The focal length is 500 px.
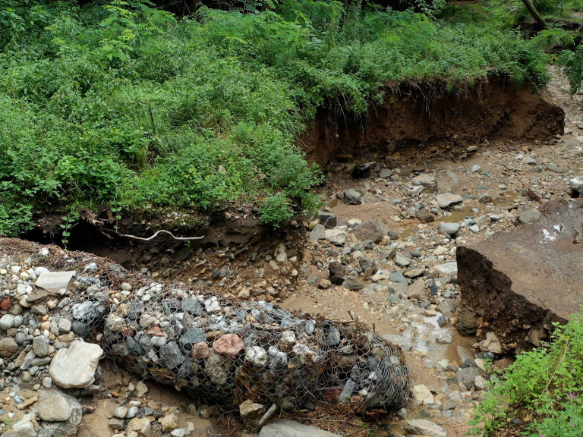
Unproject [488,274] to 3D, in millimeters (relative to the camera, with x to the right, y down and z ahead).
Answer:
(1950, 552, 4938)

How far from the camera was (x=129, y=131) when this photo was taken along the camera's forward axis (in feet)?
16.7

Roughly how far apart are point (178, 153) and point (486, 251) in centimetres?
333

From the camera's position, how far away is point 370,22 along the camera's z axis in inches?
384

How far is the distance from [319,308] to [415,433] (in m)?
1.78

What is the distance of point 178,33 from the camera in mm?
7578

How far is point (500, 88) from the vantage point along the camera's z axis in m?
9.78

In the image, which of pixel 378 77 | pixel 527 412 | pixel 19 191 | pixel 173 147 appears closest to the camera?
pixel 527 412

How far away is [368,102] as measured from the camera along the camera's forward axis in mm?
8227

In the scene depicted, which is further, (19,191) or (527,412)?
(19,191)

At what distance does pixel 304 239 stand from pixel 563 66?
1020 cm

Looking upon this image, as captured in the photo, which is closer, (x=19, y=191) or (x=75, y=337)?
(x=75, y=337)

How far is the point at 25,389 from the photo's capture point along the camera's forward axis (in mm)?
3223

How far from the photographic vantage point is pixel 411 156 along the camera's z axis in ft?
30.1

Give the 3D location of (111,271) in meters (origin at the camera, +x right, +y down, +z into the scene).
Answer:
(-1.43, 0.42, 3.96)

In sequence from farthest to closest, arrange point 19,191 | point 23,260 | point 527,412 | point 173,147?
point 173,147 → point 19,191 → point 23,260 → point 527,412

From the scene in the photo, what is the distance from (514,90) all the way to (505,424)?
839cm

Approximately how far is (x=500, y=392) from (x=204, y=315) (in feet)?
6.79

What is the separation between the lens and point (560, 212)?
6024 millimetres

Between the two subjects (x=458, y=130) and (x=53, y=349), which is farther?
(x=458, y=130)

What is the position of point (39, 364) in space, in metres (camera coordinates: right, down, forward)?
(-1.68, 0.97, 3.32)

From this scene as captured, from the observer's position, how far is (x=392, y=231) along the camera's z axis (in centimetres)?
719

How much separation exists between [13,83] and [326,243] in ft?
13.5
